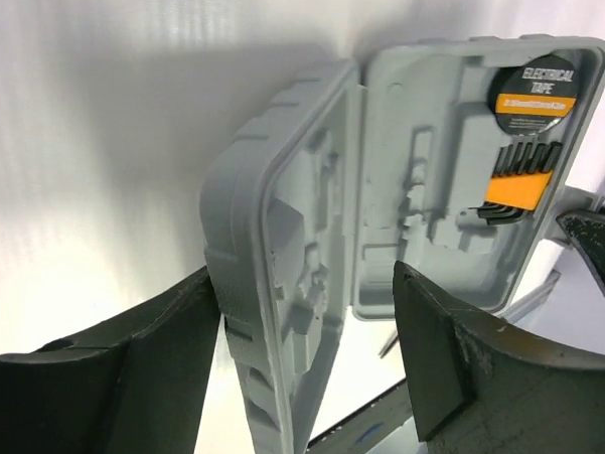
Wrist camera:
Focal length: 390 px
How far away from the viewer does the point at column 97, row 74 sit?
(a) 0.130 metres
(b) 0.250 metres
a

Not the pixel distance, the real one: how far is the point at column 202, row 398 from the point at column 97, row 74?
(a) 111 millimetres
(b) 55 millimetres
a

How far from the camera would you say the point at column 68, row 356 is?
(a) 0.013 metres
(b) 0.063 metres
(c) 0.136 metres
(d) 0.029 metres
b

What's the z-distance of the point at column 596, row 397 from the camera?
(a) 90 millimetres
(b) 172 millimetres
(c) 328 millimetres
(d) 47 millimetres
d

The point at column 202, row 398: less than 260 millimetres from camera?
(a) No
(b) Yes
b

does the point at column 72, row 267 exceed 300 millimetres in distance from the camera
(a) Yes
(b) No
b

